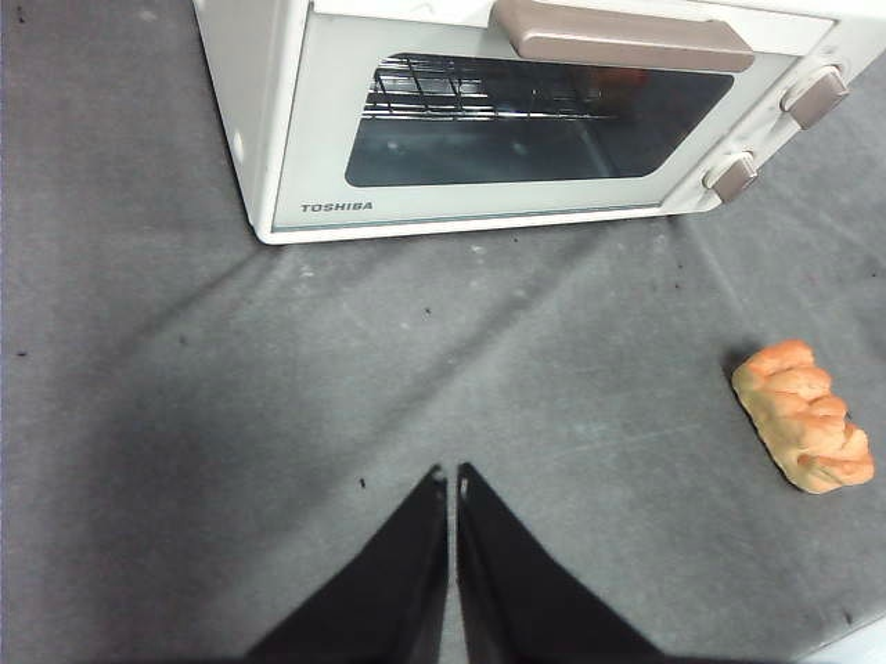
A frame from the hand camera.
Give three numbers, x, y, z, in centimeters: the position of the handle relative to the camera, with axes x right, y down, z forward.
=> [4.2, -11.9, 25.1]
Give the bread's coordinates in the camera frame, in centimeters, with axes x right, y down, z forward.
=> [24.0, 7.7, 41.4]
